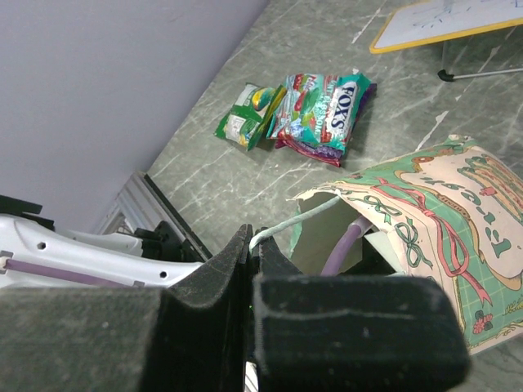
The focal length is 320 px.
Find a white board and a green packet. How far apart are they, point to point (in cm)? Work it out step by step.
White board: at (435, 20), depth ≈ 42.2 cm
Green packet: at (249, 118), depth ≈ 61.0 cm
Offset in the image plane ≈ 27.1 cm
Depth offset = 61.0 − 42.2 = 18.8 cm
Total distance = √(offset in the image plane² + depth offset²) = √(27.1² + 18.8²) = 33.0 cm
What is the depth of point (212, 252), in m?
0.618
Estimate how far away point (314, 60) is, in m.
0.633
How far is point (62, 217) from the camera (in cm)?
75.5
